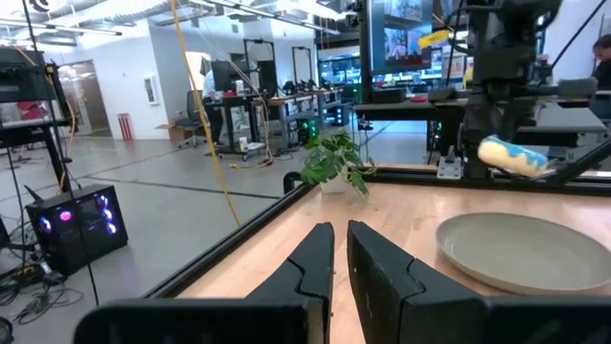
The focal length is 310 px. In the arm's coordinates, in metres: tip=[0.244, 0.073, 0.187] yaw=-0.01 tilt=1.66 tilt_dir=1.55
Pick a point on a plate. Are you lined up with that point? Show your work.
Plate: pixel (520, 250)
Going straight down, the gripper lands: below the picture
Gap right in the picture ≈ 0.275 m
Gap up in the picture ≈ 0.289 m
Picture right, in the arm's axes = (cos(yaw), sin(yaw)) = (cos(-0.01), sin(-0.01)) = (1.000, -0.010)
Picture up, in the arm's axes = (-sin(yaw), cos(yaw)) = (0.010, 1.000)
Move = gap right · picture right + gap up · picture up = 0.275 · (1.000, -0.010) + 0.289 · (0.010, 1.000) = (0.278, 0.286) m
New position = tip + move = (0.244, 0.073) + (0.278, 0.286) = (0.522, 0.359) m
Length of the move = √(0.278² + 0.286²) = 0.399 m
Lined up (within 0.02 m)? 0.399 ≥ 0.02, so no
